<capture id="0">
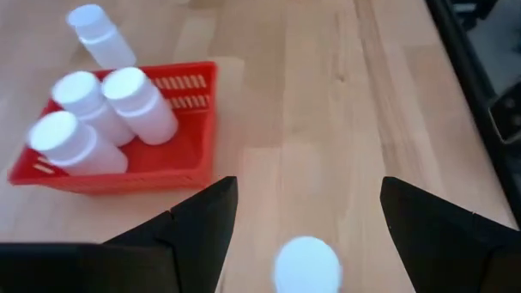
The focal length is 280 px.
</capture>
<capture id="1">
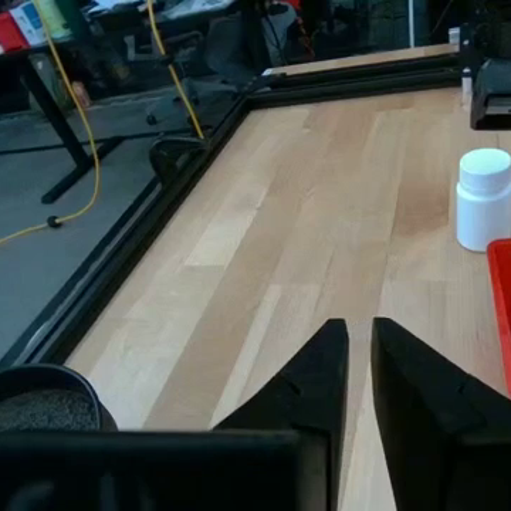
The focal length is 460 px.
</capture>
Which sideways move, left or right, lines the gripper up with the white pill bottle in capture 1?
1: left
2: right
2
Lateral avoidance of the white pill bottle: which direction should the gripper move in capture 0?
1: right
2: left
1
